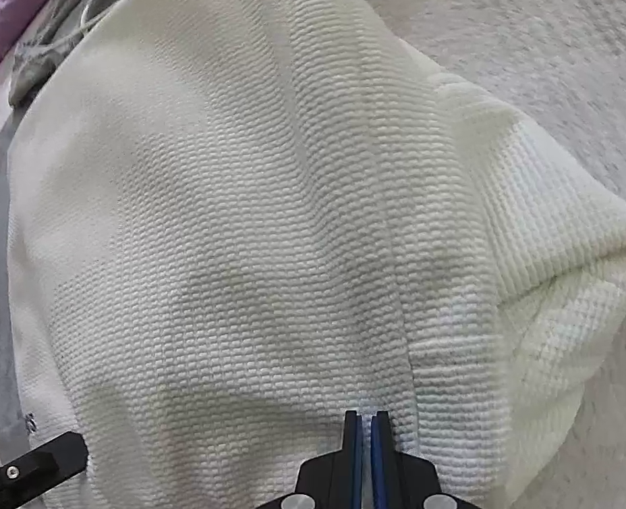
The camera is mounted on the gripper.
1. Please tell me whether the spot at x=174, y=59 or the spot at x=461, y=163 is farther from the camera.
the spot at x=174, y=59
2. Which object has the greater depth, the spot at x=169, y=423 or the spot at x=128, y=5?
the spot at x=128, y=5
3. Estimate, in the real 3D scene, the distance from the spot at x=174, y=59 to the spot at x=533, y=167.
about 5.2 inches
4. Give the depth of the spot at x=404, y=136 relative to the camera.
about 4.1 inches
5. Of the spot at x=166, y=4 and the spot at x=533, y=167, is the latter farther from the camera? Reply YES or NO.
NO
